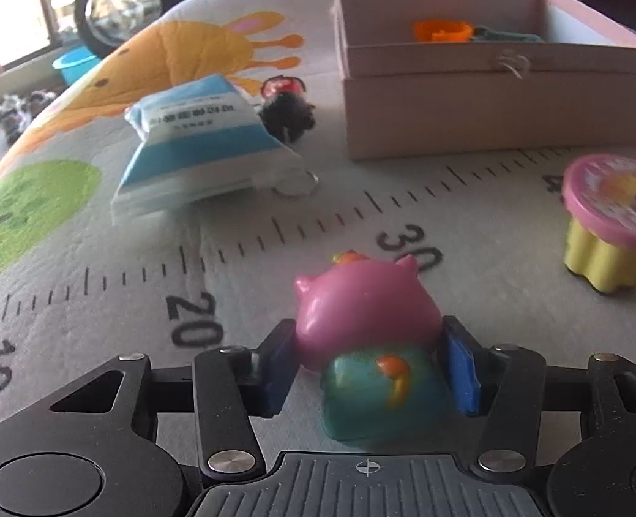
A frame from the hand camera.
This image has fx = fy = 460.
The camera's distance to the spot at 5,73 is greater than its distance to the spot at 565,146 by 160.0 cm.
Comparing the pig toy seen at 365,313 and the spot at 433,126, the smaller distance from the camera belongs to the pig toy seen at 365,313.
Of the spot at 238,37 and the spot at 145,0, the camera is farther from the spot at 145,0.
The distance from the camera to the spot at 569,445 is 12.7 cm.
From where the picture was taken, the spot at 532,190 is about 22.5 cm away.
